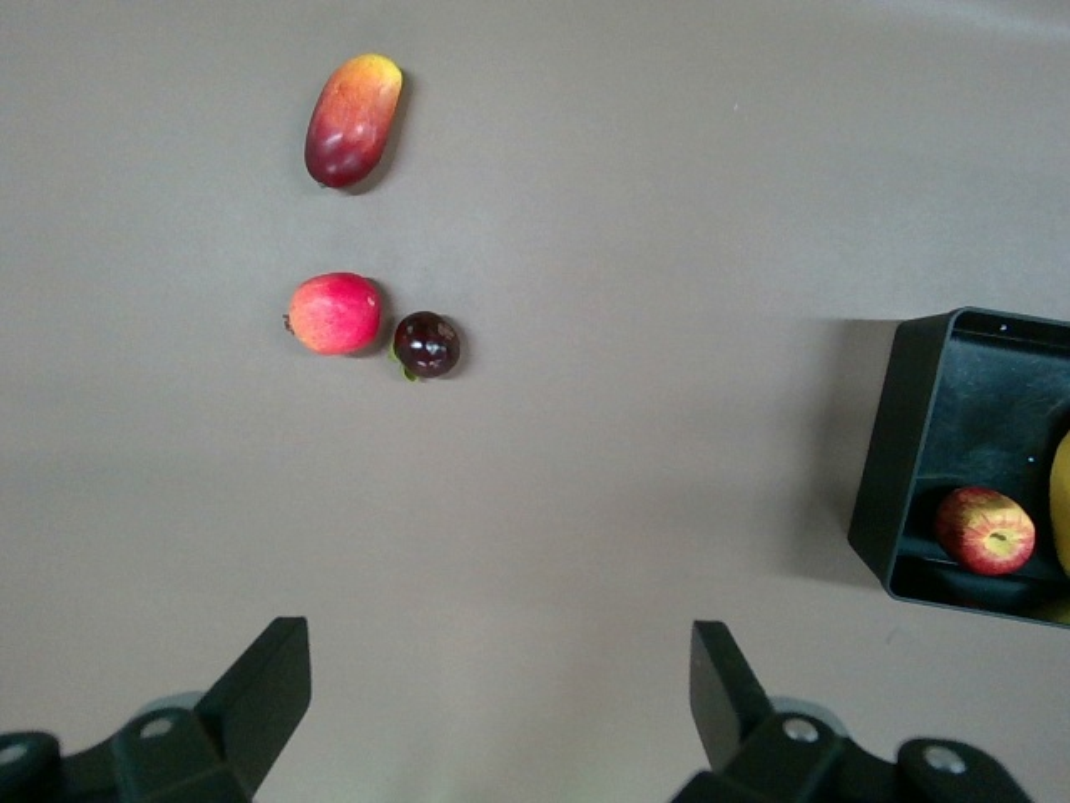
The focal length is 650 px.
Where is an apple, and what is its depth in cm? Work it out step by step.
Pixel: (985, 529)
Edges: (956, 559), (1014, 501)
Span in the image = √((1014 − 956)² + (559 − 501)²) = 82 px
Real span ≈ 6.9 cm
Depth = focal length × real span / span in the image = 650 × 6.9 / 82 = 54.7 cm
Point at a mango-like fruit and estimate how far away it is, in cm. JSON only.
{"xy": [353, 122], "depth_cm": 55.3}
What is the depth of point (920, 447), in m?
0.510
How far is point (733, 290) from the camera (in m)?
0.602
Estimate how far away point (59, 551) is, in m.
0.676
